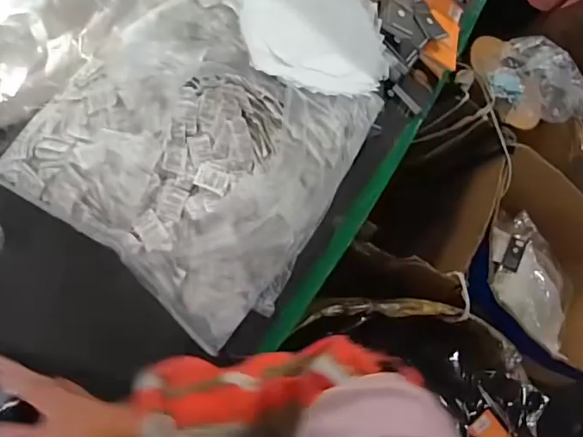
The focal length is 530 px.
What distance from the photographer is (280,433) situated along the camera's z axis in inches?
15.55

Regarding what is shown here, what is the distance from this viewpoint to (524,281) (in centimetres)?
122.8

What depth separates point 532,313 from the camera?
1243 millimetres

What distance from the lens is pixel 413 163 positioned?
1438 millimetres

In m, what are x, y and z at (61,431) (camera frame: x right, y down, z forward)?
(-0.202, 0.203, 0.431)

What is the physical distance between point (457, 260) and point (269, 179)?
0.70 metres

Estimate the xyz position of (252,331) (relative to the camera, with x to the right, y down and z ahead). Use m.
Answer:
(-0.045, 0.135, 0.629)

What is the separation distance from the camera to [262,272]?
64.0 centimetres

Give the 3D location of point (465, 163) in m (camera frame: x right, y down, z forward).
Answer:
(0.445, -0.130, 1.297)

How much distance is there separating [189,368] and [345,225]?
1.121 ft

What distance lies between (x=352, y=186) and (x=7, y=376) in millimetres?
528

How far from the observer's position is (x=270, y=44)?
680 millimetres

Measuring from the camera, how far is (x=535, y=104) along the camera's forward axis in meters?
1.35

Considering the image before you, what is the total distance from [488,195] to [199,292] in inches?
34.20

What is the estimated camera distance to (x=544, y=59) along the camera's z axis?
1291 mm

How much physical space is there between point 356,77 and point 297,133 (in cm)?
15.6

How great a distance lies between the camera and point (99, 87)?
58.6cm
